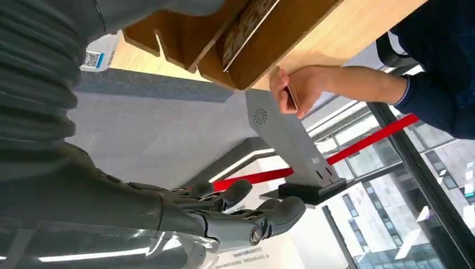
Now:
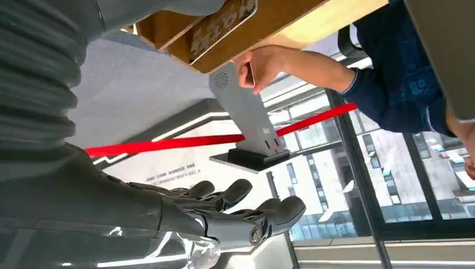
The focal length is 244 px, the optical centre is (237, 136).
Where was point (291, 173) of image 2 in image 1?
[349, 205]
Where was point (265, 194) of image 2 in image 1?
[325, 231]
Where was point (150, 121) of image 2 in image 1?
[197, 167]
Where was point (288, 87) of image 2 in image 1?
[330, 114]
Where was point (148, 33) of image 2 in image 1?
[178, 55]
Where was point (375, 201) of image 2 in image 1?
[464, 228]
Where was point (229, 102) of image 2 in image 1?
[272, 136]
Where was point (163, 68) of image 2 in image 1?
[204, 114]
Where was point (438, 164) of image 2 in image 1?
out of view
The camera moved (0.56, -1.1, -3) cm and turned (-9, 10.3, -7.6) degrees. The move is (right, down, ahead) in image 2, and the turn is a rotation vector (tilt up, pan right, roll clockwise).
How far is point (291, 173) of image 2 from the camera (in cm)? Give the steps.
In image 1: (349, 205)
Lens distortion: small
Corrected for the turn = (349, 205) rotated by (9, -10.3, 7.6) degrees = (290, 172)
Disparity in x = 290 - 291 = -1 px, too small to triangulate
Depth ≈ 387.9 cm
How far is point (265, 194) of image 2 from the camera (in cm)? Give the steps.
In image 1: (325, 231)
Lens distortion: small
Corrected for the turn = (325, 231) rotated by (9, -10.3, 7.6) degrees = (266, 193)
Disparity in x = 266 - 265 = 1 px, too small to triangulate
Depth ≈ 370.4 cm
